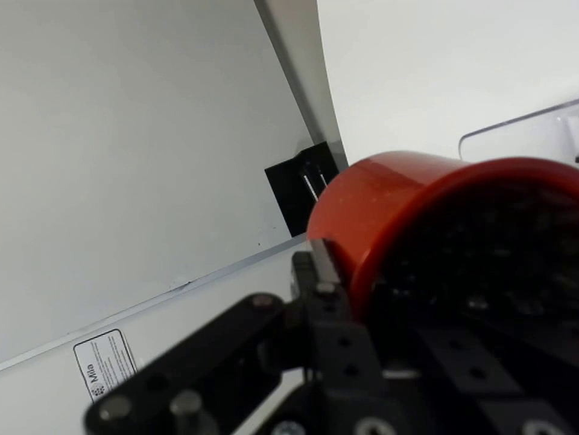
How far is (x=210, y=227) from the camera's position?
49.90 inches

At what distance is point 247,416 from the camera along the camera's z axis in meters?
0.111

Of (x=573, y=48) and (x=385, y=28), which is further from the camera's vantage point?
(x=385, y=28)

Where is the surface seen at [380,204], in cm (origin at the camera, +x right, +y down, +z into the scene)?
(2.8, -0.4, 14.2)

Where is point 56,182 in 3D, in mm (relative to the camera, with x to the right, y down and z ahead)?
(-626, -94, 1145)

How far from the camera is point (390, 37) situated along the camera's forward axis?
39.1cm

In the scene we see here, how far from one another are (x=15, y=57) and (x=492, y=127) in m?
1.159

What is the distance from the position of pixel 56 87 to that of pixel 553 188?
121.8 centimetres

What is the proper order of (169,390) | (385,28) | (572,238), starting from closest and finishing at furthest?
(169,390), (572,238), (385,28)

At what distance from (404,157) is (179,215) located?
1130 millimetres

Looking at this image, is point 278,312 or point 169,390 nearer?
point 169,390

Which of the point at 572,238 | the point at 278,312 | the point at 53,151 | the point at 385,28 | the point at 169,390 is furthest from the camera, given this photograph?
the point at 53,151

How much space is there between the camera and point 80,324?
1.226 m

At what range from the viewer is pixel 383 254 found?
131 mm

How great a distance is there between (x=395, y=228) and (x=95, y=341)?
131.5 cm

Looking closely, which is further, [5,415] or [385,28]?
[5,415]

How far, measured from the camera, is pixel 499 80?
297mm

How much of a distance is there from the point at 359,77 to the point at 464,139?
0.539 ft

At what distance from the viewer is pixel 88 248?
3.926ft

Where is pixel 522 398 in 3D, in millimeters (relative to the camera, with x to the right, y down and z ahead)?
(42, 33, 84)

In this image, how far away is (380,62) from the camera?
1.390 ft

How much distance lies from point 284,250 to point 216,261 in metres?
0.205

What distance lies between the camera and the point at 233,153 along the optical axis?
48.85 inches
